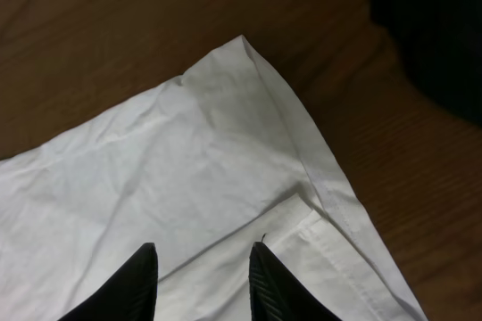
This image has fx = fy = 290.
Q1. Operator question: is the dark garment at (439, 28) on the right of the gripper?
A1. yep

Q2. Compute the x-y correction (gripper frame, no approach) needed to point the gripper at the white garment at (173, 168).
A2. 0.029 m left, 0.049 m down

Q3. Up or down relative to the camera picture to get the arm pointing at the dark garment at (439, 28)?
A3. up

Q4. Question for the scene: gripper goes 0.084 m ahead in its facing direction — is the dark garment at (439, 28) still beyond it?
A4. yep

